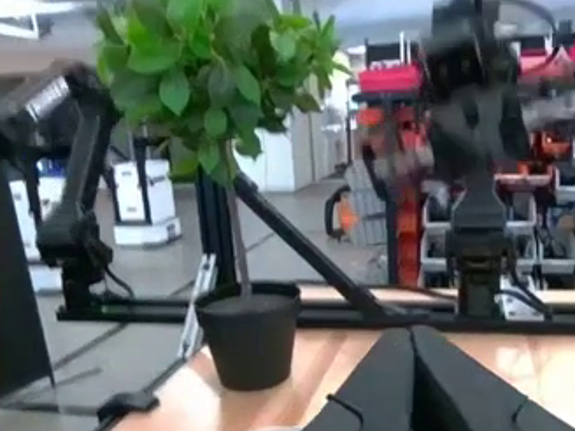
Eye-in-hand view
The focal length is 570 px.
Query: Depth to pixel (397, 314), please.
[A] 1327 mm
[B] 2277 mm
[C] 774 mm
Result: [C] 774 mm
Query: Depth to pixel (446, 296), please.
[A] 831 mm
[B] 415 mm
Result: [A] 831 mm
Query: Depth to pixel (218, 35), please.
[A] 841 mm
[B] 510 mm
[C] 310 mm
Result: [B] 510 mm
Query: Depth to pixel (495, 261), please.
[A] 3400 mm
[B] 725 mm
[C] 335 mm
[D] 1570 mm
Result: [B] 725 mm
